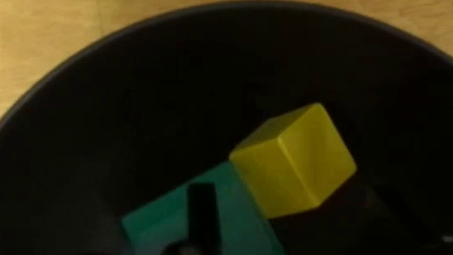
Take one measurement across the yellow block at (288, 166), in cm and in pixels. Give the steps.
Actual span ≈ 3.1 cm
Edge pixels: (249, 190), (339, 135)
Apparent span = √((339 − 249)² + (190 − 135)²) = 105 px
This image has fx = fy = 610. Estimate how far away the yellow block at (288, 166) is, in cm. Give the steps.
Depth = focal length × actual span ÷ apparent span = 610 × 3.1 ÷ 105 = 18.0 cm
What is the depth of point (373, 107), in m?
0.178
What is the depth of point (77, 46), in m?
0.224
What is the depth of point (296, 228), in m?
0.213
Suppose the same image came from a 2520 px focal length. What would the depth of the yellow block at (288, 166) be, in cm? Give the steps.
Depth = focal length × actual span ÷ apparent span = 2520 × 3.1 ÷ 105 = 74.4 cm
